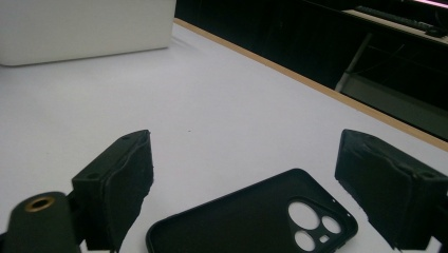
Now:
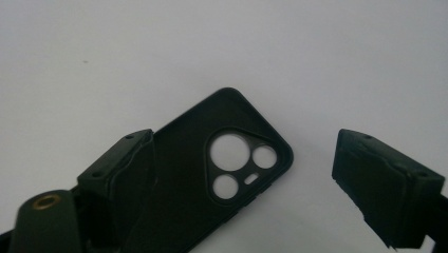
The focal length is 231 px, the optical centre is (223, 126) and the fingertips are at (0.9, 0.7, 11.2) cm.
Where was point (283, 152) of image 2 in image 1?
[347, 223]
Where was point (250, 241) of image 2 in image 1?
out of view
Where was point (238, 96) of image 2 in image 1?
[307, 176]
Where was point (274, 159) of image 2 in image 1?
[339, 228]
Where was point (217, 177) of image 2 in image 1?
[296, 231]
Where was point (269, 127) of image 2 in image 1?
[335, 201]
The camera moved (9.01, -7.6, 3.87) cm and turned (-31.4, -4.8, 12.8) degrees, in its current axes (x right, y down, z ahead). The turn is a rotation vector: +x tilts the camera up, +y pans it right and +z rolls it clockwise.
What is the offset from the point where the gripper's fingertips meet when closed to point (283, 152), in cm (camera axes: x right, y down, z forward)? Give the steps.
Match in image 1: (347, 223)
Lens distortion: small
With the camera's turn undone = (347, 223) rotated by (31.4, 4.8, -12.8) degrees = (372, 61)
Disparity in y = 61 − 152 = -91 px
Pixels from centre = 61 − 126 = -65 px
Depth = (focal length × move down − pixels from centre × move ahead) / disparity = (231 × (-7.6) − (-65) × 3.87) / (-91) = (-1755.6 − (-251.55)) / (-91) = -1504.05 / (-91) = 16.5 cm
Right of the camera = (x − centre x) × depth / focal length = (283 − 223) × 16.5 / 231 = 4.3 cm
Down from the camera = (y − centre y) × depth / focal length = (152 − 126) × 16.5 / 231 = 1.9 cm
From the fingertips = (right, down, depth) − fingertips = (4.3, 1.9, 16.5) − (0.9, 0.7, 11.2) = (3.4, 1.2, 5.3) cm
Is that point where the fingertips would close? no
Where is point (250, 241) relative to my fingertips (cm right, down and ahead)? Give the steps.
Match in image 1: out of view, so can't triangulate
Estimated depth ≈ 15.0 cm
Right of the camera = (x − centre x) × depth / focal length = (250 − 223) × 15.0 / 231 = 1.8 cm
Down from the camera = (y − centre y) × depth / focal length = (241 − 126) × 15.0 / 231 = 7.5 cm
From the fingertips = (right, down, depth) − fingertips = (1.8, 7.5, 15.0) − (0.9, 0.7, 11.2) = (0.9, 6.8, 3.8) cm
Is that point where the fingertips would close? no
